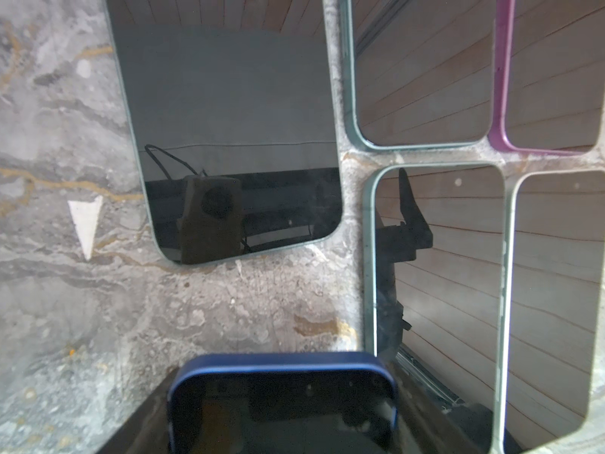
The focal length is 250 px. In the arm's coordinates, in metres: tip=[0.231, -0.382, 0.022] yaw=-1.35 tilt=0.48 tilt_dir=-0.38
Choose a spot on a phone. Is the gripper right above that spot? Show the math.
Phone: pixel (225, 74)
Going straight down, the gripper lands at: (281, 370)
Gap right in the image ≈ -0.019 m
Gap up in the image ≈ 0.100 m
Image right, in the arm's axes = (cos(yaw), sin(yaw)) = (cos(-1.35), sin(-1.35)) = (0.219, -0.976)
Image up, in the arm's axes = (-sin(yaw), cos(yaw)) = (0.976, 0.219)
Move = gap right · image right + gap up · image up = -0.019 · (0.219, -0.976) + 0.100 · (0.976, 0.219) = (0.093, 0.040) m
New position = tip + move = (0.231, -0.382) + (0.093, 0.040) = (0.324, -0.342) m
Distance to move = √(0.093² + 0.040²) = 0.101 m
Lined up (within 0.02 m)? 0.101 ≥ 0.02, so no
